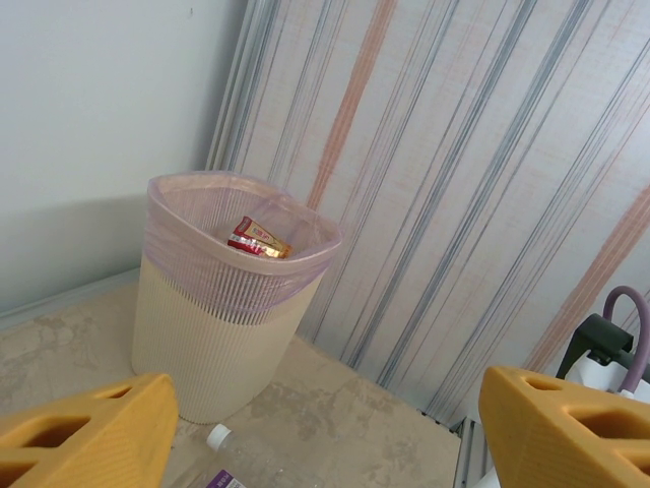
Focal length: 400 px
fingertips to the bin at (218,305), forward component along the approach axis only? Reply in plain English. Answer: The remaining forward travel before the fingers are even with the bin at (218,305) is 32.9 cm.
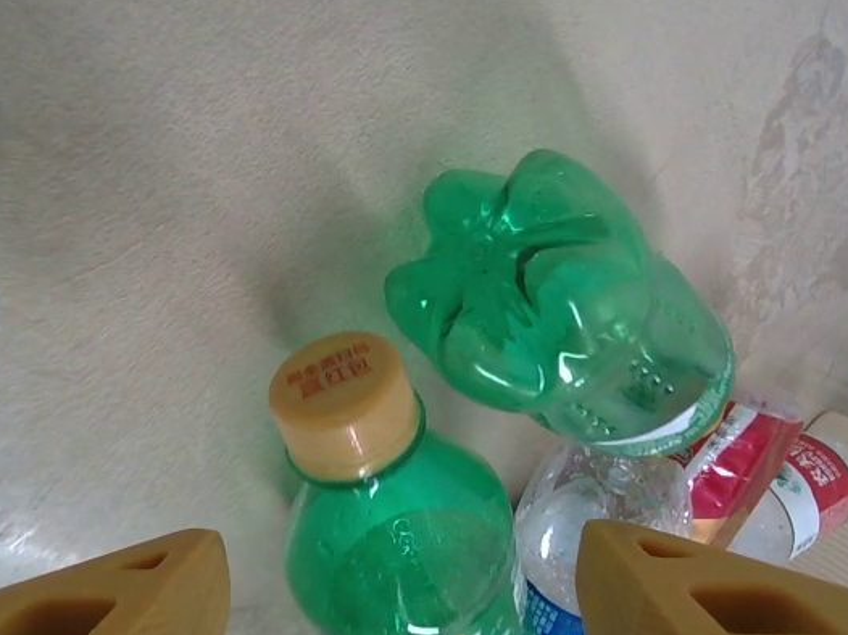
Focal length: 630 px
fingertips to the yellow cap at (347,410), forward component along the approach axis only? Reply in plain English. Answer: The remaining forward travel before the fingers are even with the yellow cap at (347,410) is 3.5 cm.
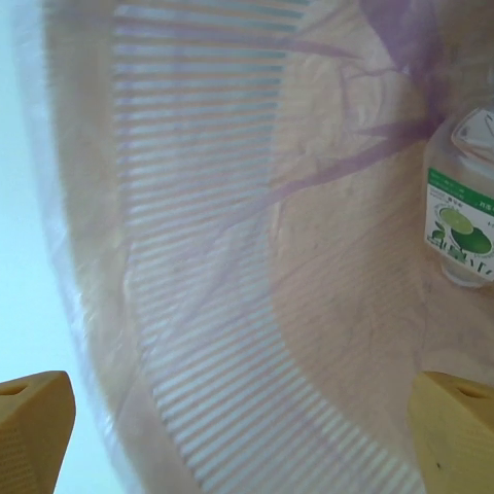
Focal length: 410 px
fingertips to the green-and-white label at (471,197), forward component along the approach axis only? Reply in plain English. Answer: The remaining forward travel before the fingers are even with the green-and-white label at (471,197) is 14.2 cm.
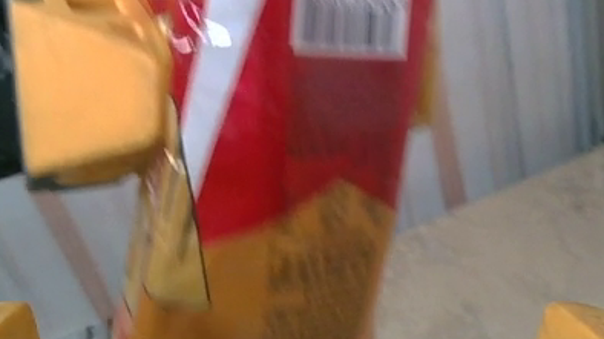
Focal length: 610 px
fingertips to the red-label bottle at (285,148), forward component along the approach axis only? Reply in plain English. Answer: The remaining forward travel before the fingers are even with the red-label bottle at (285,148) is 1.9 cm.
